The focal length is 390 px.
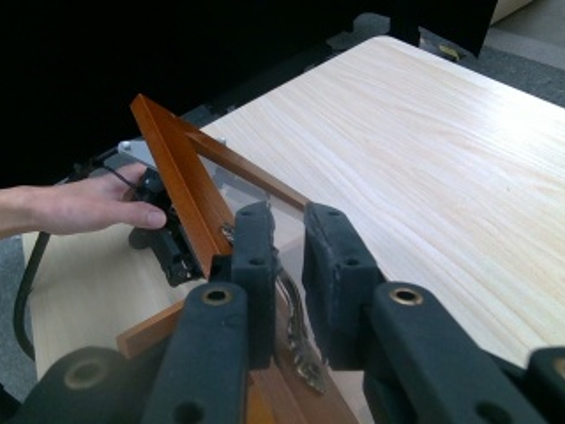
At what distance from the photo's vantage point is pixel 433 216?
379 millimetres

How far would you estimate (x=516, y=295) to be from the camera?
12.49 inches

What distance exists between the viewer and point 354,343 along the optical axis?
84 millimetres

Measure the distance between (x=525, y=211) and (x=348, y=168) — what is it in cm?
17.1

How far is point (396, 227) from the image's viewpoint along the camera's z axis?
14.92 inches

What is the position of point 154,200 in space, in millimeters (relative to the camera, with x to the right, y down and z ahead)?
(-110, -10, 321)

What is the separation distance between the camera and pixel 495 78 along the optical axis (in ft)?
4.895

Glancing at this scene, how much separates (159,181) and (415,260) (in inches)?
9.21

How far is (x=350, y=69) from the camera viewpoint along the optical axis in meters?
0.563

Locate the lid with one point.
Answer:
(180, 177)

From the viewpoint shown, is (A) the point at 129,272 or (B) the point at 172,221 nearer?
(B) the point at 172,221

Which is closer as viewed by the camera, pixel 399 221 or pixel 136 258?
pixel 399 221

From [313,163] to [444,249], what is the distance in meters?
0.174

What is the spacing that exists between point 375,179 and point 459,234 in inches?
4.04

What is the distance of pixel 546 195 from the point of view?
37.1 cm

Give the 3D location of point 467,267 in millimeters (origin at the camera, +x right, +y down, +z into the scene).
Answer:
(157, 48, 340)

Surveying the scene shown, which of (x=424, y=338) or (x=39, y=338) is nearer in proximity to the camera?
(x=424, y=338)

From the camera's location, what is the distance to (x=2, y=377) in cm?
110.2
